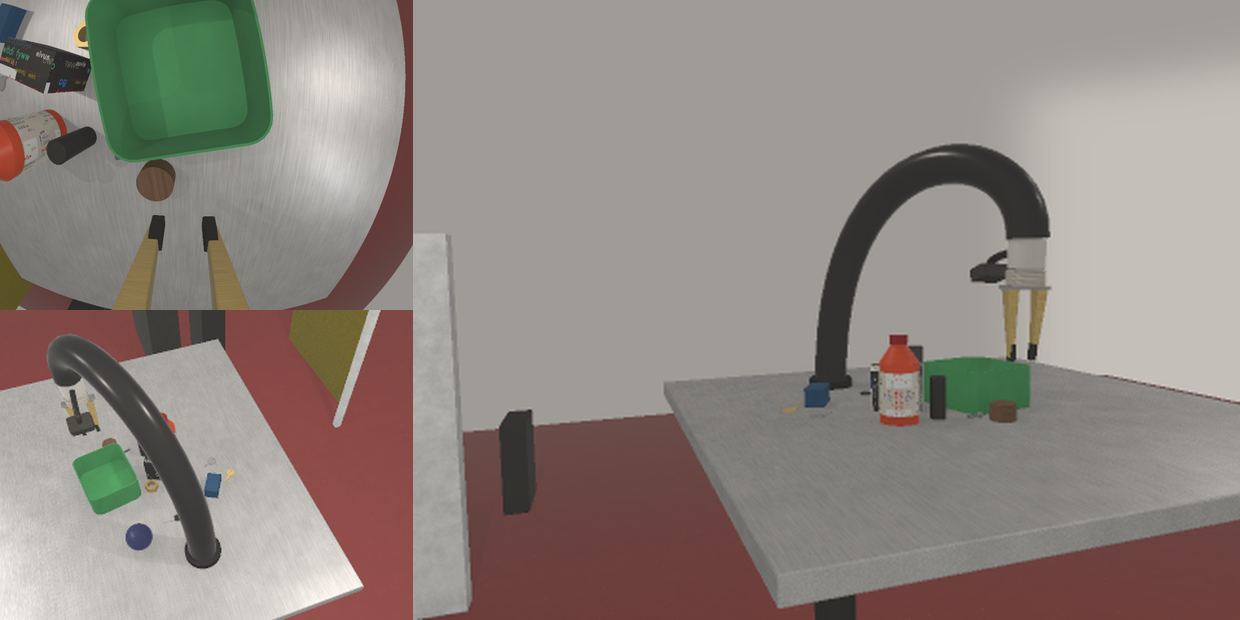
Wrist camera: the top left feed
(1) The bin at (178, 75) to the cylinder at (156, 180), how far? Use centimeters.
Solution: They're about 11.7 cm apart.
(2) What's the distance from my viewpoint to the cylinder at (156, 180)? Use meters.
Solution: I'd say 0.209 m.
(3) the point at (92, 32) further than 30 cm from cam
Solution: no
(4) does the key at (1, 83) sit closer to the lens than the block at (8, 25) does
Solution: no
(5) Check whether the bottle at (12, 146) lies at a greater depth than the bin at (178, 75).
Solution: no
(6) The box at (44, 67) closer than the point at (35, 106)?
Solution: yes
